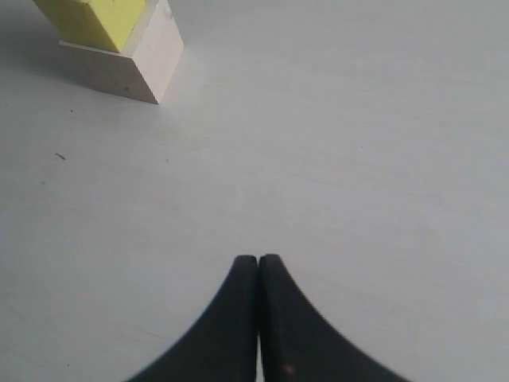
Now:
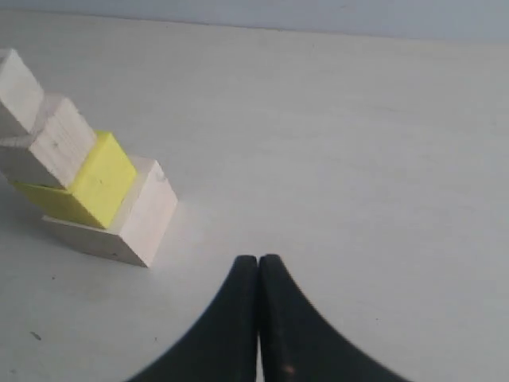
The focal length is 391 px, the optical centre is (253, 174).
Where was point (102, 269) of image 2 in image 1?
[115, 105]
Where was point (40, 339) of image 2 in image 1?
[64, 159]
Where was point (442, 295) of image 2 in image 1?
[426, 129]
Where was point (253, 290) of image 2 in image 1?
on the gripper
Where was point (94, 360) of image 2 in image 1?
[113, 176]
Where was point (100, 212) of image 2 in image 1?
[114, 32]
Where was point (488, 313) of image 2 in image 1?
[466, 143]
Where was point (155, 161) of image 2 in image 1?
out of view
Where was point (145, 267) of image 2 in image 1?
[155, 103]
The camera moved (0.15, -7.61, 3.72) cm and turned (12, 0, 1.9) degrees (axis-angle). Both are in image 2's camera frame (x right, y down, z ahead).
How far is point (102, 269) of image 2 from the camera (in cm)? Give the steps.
Match in image 1: (115, 105)
Lens distortion: small
Without the rotation = (115, 105) rotated by (-12, 0, -1.9) degrees = (116, 192)
Shift in y = 192 - 269 = -77 px
Pixels from centre = 192 - 174 = 18 px
Depth = (focal length · move down - pixels from centre · move ahead) / shift = (391 · (-7.61) - 18 · 3.72) / (-77) = (-2975.51 - 66.96) / (-77) = -3042.47 / (-77) = 39.5 cm
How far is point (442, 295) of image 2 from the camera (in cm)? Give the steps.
Match in image 1: (426, 129)
Lens distortion: small
Without the rotation = (426, 129) rotated by (-12, 0, -1.9) degrees = (425, 205)
Shift in y = 205 - 295 = -90 px
Pixels from centre = 205 - 174 = 31 px
Depth = (focal length · move down - pixels from centre · move ahead) / shift = (391 · (-7.61) - 31 · 3.72) / (-90) = (-2975.51 - 115.32) / (-90) = -3090.83 / (-90) = 34.3 cm
